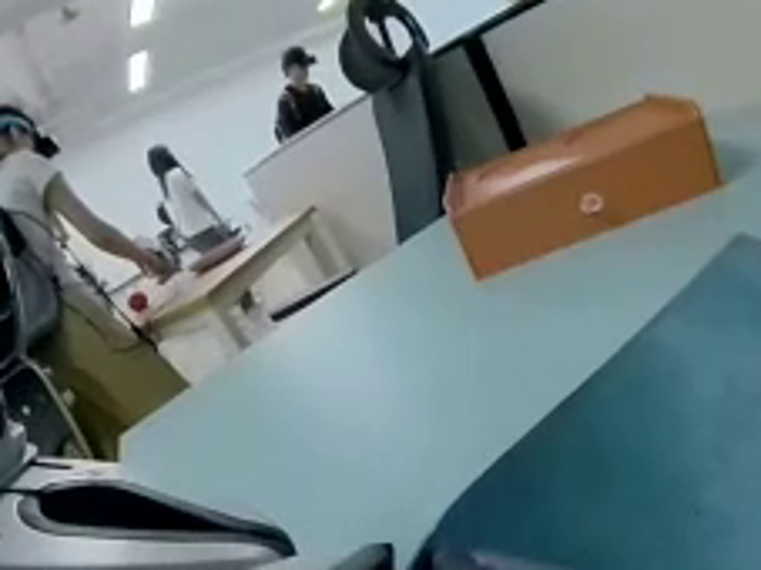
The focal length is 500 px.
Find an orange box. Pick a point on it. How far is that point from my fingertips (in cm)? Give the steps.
Where the fingertips would meet: at (385, 539), depth: about 10.7 cm
Orange box: at (641, 159), depth: about 40.6 cm
Ahead = object depth - fingertip depth = 40.6 - 10.7 = 29.9 cm
Right of the fingertips: about 20.0 cm
Down from the fingertips: about -17.5 cm
Total distance = sqrt(ahead^2 + right^2 + down^2) = sqrt(29.9^2 + 20.0^2 + (-17.5)^2) = 40.0 cm
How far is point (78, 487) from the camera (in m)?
0.156
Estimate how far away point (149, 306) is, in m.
1.497
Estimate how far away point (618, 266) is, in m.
0.373
